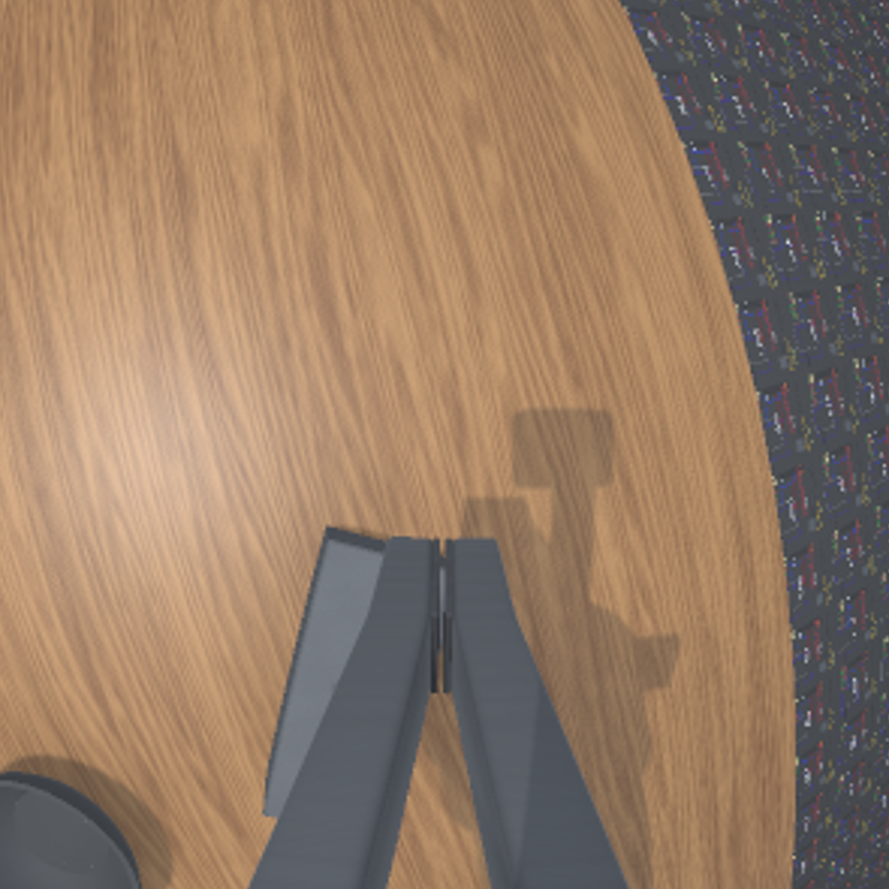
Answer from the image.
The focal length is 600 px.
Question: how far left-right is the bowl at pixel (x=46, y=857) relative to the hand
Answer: 19.6 centimetres to the left

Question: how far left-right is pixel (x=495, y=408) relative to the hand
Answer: 2.2 centimetres to the right

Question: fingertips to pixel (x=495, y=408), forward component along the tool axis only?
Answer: 13.4 centimetres

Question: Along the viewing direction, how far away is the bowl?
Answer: 20.3 centimetres

